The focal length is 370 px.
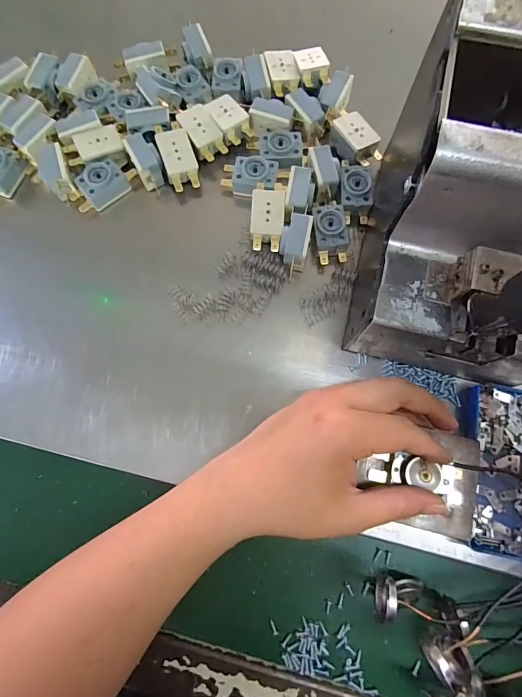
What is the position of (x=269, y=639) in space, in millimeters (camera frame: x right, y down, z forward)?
(6, 208, 266)

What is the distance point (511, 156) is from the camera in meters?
0.166

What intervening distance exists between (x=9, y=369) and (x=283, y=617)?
0.920ft

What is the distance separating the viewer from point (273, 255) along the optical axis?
0.303 m

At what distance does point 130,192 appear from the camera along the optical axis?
0.334m

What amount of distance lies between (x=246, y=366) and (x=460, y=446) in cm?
16.1

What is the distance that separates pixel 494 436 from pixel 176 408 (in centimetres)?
23.5

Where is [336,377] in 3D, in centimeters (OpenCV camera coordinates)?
(5.8, 2.2, 28.9)

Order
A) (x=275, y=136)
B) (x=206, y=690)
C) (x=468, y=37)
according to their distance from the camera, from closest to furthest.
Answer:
1. (x=468, y=37)
2. (x=206, y=690)
3. (x=275, y=136)

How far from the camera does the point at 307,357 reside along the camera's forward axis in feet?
0.967

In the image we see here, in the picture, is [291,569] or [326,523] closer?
[326,523]

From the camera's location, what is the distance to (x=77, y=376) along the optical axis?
0.959 ft

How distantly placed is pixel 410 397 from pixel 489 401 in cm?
9.1

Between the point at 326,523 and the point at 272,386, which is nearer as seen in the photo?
the point at 326,523

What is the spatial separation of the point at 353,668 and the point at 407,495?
0.470 feet

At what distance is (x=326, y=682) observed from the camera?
259mm

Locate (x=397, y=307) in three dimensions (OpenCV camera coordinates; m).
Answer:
(0.080, -0.024, 0.218)

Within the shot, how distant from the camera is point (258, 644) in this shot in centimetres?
26.7

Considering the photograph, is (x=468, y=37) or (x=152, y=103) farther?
(x=152, y=103)

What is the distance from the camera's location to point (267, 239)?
30.6 cm

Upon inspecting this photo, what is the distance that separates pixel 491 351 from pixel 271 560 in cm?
21.0

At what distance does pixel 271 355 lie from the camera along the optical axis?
295mm

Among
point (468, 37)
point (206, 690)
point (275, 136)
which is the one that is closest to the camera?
point (468, 37)
